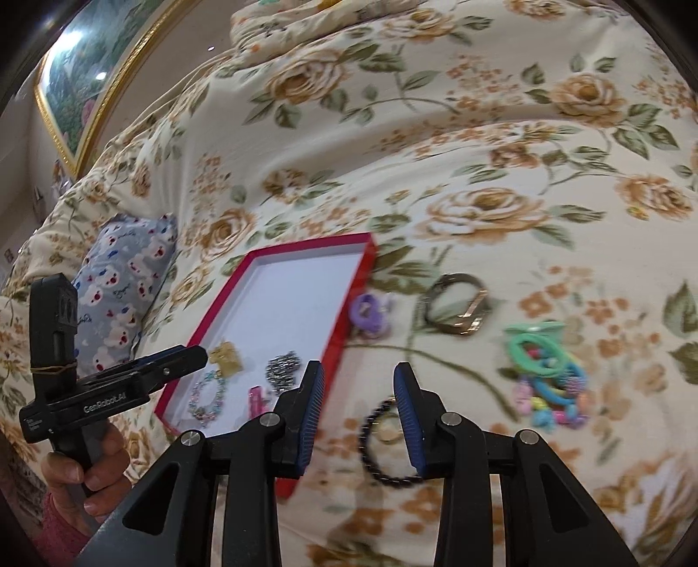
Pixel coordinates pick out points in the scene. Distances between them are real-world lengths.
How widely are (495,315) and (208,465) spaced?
0.21 m

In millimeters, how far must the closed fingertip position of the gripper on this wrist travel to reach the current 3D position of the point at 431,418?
55

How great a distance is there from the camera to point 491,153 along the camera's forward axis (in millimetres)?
341

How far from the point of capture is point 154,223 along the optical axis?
0.63 m

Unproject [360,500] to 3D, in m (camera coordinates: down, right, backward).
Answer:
(0.133, 0.004, -0.141)

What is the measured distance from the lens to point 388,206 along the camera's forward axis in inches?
14.56

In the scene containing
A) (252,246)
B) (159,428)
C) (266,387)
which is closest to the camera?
(266,387)

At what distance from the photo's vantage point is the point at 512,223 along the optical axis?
24.4 cm

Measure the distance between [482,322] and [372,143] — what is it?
41.3 cm

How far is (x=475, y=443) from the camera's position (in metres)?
0.07

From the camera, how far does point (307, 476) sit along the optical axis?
0.17 m

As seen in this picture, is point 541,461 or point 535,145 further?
point 535,145

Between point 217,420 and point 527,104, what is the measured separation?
0.68 m

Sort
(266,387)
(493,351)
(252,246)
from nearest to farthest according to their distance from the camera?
(493,351)
(266,387)
(252,246)

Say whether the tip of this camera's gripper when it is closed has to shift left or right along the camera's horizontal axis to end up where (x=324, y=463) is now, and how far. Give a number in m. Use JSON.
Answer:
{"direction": "left", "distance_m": 0.024}

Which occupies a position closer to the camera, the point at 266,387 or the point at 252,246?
the point at 266,387

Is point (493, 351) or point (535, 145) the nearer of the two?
point (493, 351)

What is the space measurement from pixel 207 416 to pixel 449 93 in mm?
625

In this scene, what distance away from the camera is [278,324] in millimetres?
305

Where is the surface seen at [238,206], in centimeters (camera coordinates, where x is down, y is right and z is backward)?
(-21.3, -26.5, -55.1)

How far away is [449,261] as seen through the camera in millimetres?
258

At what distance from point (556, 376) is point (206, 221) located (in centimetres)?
71.3

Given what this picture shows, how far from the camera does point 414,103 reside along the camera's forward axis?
0.39 metres

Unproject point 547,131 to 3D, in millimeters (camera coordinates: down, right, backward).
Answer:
(-297, 343, -312)

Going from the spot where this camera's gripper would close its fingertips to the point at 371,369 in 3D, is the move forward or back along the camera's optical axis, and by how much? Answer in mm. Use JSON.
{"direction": "forward", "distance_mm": 88}

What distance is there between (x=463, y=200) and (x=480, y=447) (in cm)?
30.9

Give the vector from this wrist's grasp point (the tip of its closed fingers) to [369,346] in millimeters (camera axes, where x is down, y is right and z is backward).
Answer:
(6, 12, -105)
